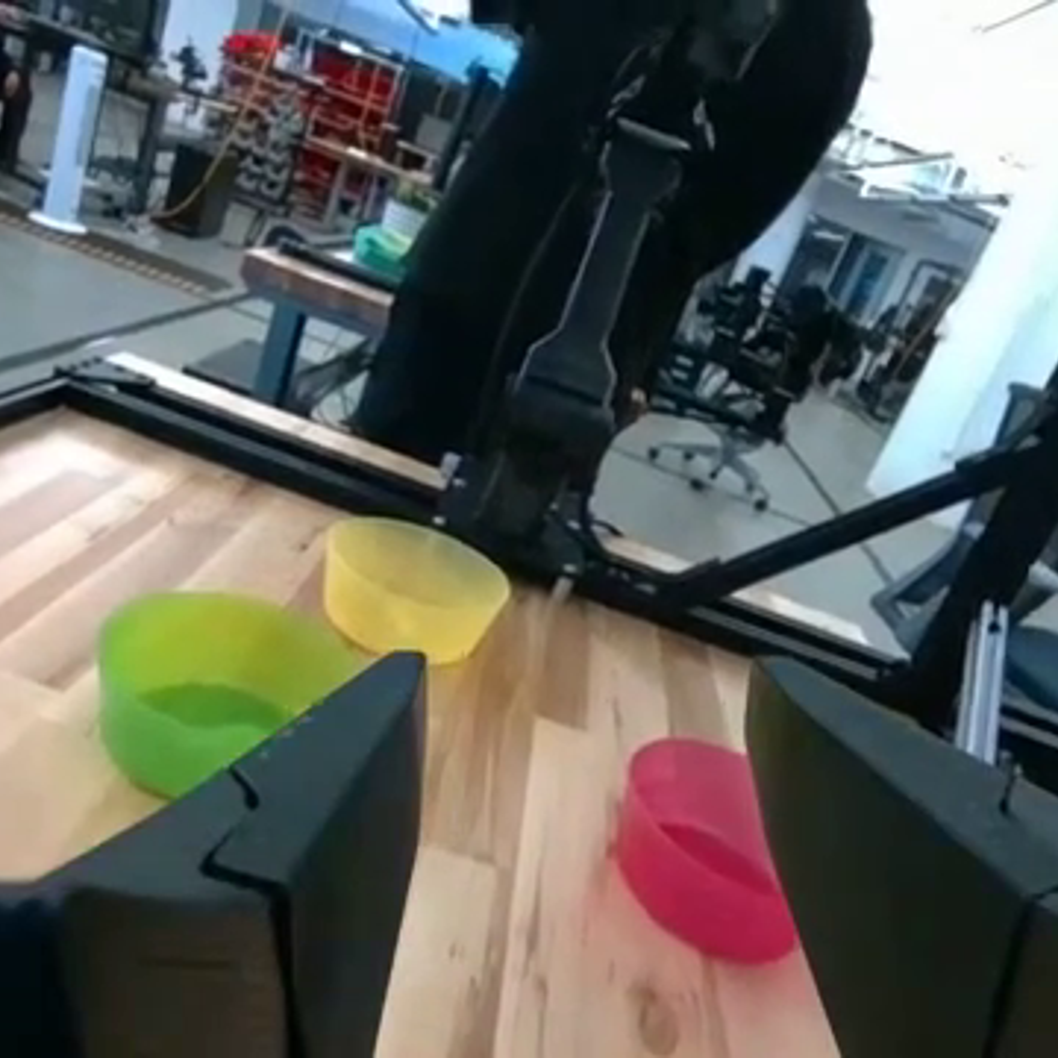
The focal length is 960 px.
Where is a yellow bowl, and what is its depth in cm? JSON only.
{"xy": [377, 589], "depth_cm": 55.5}
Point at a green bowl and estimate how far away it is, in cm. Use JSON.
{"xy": [221, 662], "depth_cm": 47.8}
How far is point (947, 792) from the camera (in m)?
0.07
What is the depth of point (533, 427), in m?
0.72
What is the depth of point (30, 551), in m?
0.54
